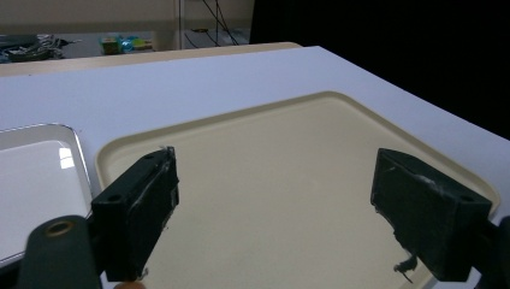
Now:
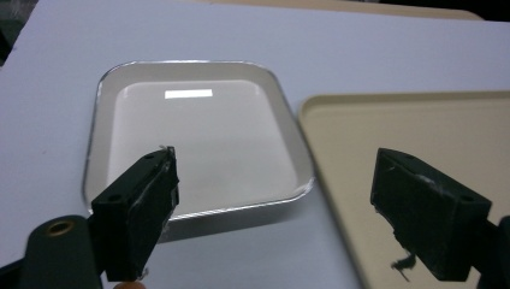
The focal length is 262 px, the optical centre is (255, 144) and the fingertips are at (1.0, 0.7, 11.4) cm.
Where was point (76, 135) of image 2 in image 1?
out of view
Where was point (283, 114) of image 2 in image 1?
[79, 163]
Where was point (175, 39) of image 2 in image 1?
out of view
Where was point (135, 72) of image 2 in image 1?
out of view
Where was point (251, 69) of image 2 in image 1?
[51, 128]
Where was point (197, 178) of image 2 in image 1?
out of view
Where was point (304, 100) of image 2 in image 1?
[105, 145]
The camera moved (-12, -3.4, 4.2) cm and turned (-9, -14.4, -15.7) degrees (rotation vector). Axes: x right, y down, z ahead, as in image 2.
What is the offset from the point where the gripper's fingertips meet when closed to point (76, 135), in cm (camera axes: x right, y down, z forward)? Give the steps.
In image 1: out of view, so can't triangulate
Depth by eye ≈ 19.5 cm
Right of the camera ≈ -13.5 cm
Down from the camera ≈ -0.7 cm
From the fingertips = (right, down, depth) − fingertips = (-13.5, -0.7, 19.5) − (1.0, 0.7, 11.4) = (-14.5, -1.4, 8.1) cm
Between the fingers? no
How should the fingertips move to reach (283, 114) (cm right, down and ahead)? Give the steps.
In image 1: (79, 163)
Lens distortion: small
Without the rotation = (79, 163) rotated by (9, 14.4, 15.7) degrees = (167, 87)
Shift in x = 167 − 283 = -116 px
Pixels from centre = 167 − 255 = -88 px
Depth = (focal length × move right − pixels from centre × move ahead) / shift = (262 × (-12) − (-88) × 4.2) / (-116) = (-3144 − (-369.6)) / (-116) = -2774.4 / (-116) = 23.9 cm
Right of the camera = (x − centre x) × depth / focal length = (283 − 255) × 23.9 / 262 = 2.6 cm
Down from the camera = (y − centre y) × depth / focal length = (114 − 144) × 23.9 / 262 = -2.7 cm
From the fingertips = (right, down, depth) − fingertips = (2.6, -2.7, 23.9) − (1.0, 0.7, 11.4) = (1.6, -3.4, 12.5) cm
Between the fingers? no
